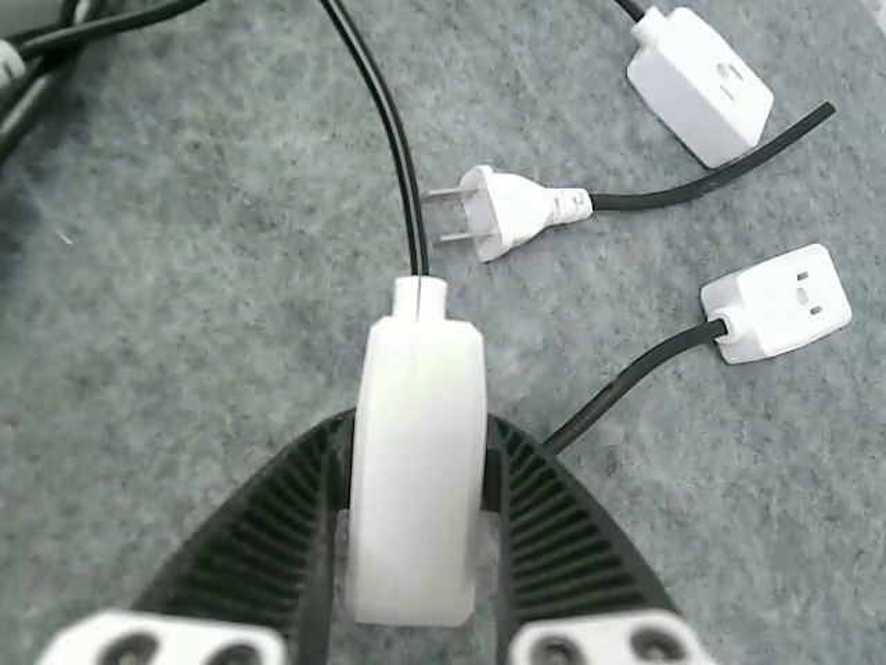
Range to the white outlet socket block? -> Depth: 11cm.
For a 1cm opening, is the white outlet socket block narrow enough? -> no
